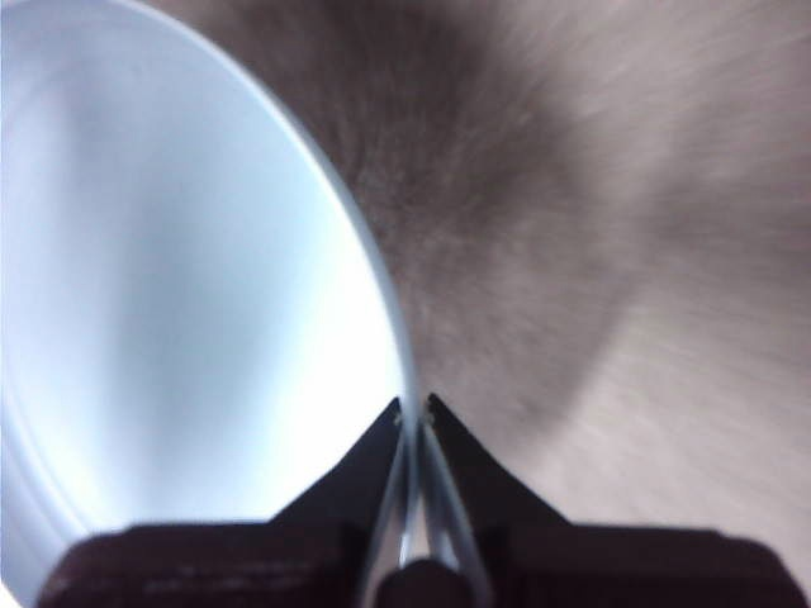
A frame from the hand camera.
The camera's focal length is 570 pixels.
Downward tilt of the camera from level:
63°
